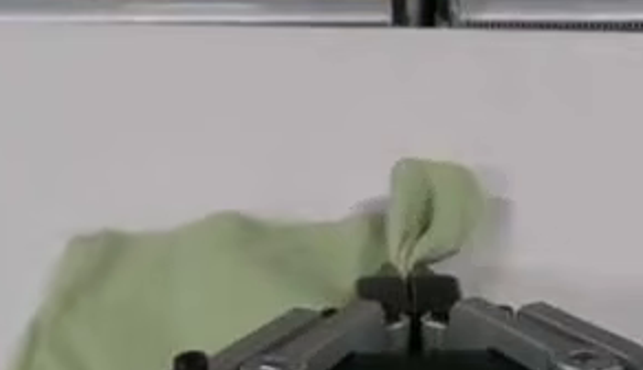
(1) Estimate the camera's range to the spot at (210,82). I need it in millimeters. Just the number.
Solution: 301
(2) Let me know the depth of the spot at (549,122). I need it in millimeters. Just the number.
Solution: 256
(3) Find the distance between the spot at (529,294) and the camera. I need it in millimeters. Just the number.
Solution: 208
(4) Please determine whether the spot at (243,20) is closer to the camera than the spot at (450,179). (yes/no)
Solution: no
(5) If I'm looking through this camera, how far away is the spot at (245,214) (millimeters)? Just the number.
Solution: 247
(6) Can you tell how far the spot at (311,113) is from the camera (millimeters)? Just the number.
Solution: 279
